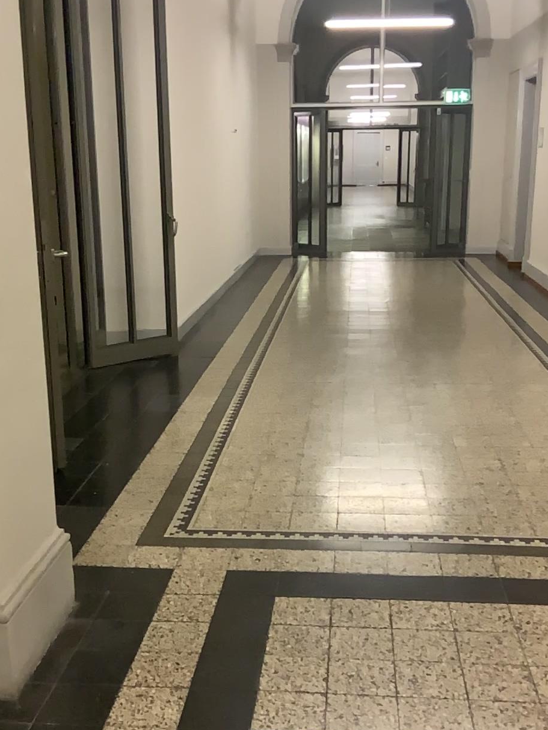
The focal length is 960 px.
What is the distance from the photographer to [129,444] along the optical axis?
494cm

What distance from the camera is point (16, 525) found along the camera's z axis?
9.59 ft

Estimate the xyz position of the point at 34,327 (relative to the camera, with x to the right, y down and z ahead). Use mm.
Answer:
(-734, -114, 2945)

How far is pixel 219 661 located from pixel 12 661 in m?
0.62

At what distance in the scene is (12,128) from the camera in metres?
2.78

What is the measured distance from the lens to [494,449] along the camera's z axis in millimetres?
4869

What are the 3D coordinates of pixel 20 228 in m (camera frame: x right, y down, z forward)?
(-0.75, -0.40, 2.84)

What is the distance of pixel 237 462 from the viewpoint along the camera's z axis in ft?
15.5

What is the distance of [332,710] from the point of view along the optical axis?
265 centimetres

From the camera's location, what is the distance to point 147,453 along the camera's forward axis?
4.83 metres

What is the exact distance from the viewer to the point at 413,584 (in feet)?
11.3

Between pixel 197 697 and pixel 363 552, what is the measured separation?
116 centimetres

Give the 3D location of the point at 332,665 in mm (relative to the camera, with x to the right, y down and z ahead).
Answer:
(178, 916, 2889)

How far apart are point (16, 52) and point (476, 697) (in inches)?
90.7

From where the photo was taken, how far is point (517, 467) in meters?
4.61
